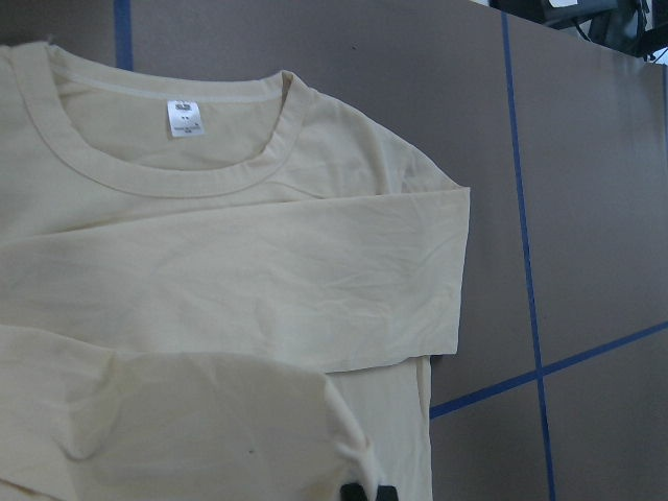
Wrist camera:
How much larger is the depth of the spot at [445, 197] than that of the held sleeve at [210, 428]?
8.6 inches
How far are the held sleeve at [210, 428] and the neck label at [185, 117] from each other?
7.9 inches
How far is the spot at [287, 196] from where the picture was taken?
14.3 inches
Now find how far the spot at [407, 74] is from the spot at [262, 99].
6.2 inches
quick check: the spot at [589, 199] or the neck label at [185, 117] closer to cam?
the neck label at [185, 117]
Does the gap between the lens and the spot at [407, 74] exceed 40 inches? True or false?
false
